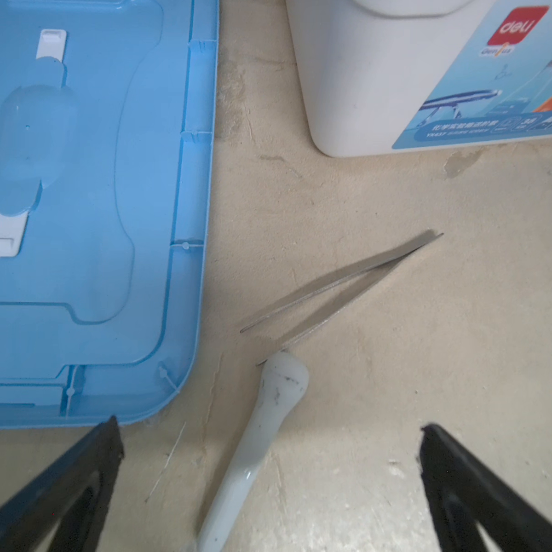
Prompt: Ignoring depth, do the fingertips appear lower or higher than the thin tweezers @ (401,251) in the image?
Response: Lower.

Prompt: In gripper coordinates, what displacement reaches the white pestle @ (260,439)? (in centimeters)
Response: Left by 0.3 cm / down by 5.4 cm / forward by 4.1 cm.

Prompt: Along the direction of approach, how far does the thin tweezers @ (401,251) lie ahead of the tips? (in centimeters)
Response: 12.0 cm.

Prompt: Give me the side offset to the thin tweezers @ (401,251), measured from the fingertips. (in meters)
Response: Right by 0.088 m.

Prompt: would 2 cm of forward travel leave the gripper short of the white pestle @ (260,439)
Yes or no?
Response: Yes.

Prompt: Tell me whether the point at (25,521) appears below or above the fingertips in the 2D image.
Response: Below.

